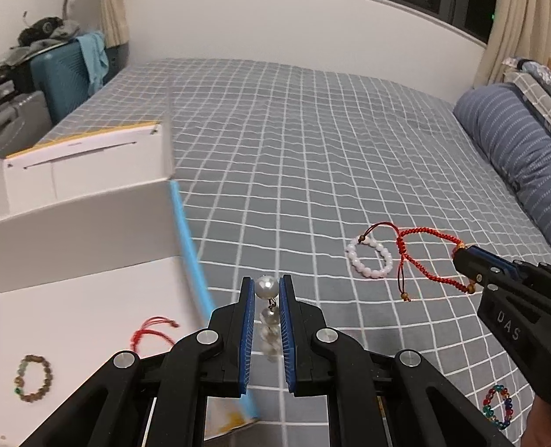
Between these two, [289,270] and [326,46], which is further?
[326,46]

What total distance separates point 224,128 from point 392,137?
0.48 m

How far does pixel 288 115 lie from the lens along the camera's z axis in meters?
0.72

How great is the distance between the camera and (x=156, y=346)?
0.785 ft

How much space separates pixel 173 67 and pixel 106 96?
30.3cm

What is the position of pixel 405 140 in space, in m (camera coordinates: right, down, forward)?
(0.396, -0.249, 0.720)

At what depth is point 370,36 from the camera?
0.87 meters

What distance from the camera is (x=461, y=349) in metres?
0.26

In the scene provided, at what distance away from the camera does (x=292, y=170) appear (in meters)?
0.52

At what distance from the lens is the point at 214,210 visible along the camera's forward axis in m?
0.40

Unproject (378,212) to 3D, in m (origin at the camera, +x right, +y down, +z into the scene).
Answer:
(0.181, -0.019, 0.450)

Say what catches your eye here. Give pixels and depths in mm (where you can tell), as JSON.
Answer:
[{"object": "brown bead bracelet", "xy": [33, 377]}, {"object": "open white box", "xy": [84, 307], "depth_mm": 249}, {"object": "pearl bead strand", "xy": [268, 316]}, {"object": "red cord", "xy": [154, 329]}, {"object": "white bead bracelet", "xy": [369, 258]}, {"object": "multicoloured bead bracelet", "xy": [498, 407]}]

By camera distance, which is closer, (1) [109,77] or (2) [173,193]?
(2) [173,193]

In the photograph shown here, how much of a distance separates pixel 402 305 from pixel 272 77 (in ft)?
2.88

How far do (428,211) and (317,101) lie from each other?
0.54 metres

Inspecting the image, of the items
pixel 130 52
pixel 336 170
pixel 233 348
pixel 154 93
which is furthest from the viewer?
pixel 130 52

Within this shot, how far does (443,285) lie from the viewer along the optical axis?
337 millimetres

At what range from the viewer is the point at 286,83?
87.0cm
